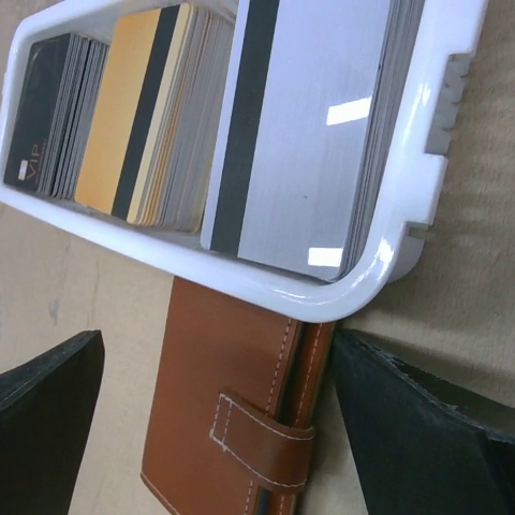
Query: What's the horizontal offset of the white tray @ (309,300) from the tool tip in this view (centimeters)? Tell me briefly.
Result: 2.3 cm to the right, more or less.
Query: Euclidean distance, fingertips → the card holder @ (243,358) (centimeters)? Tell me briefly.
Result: My estimate: 1.1 cm.
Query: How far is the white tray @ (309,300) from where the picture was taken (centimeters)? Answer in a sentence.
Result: Its depth is about 11.4 cm.
